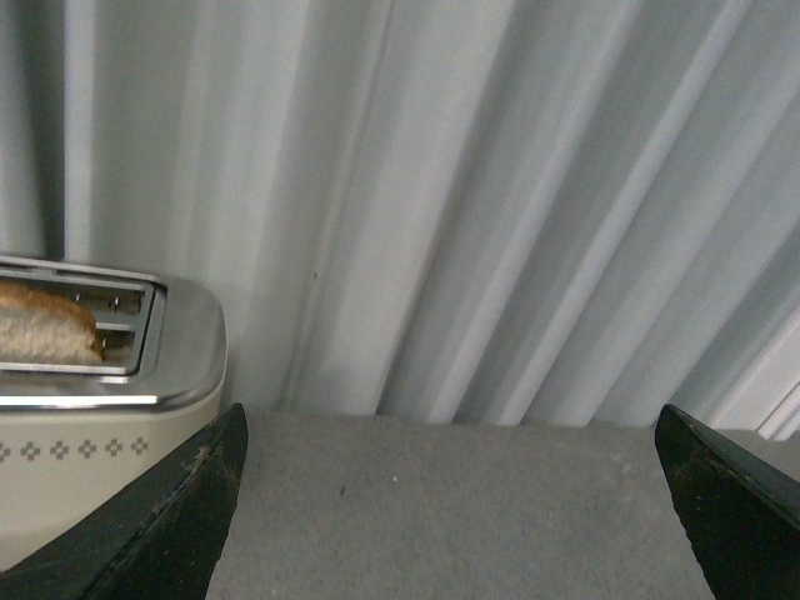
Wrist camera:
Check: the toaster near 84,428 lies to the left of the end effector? yep
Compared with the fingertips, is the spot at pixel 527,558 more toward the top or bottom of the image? bottom
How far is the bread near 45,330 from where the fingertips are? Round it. ~11 inches
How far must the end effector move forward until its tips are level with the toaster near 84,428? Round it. ~5 inches
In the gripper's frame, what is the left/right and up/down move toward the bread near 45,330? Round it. 8 inches to the left, then 3 inches down
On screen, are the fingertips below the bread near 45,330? yep
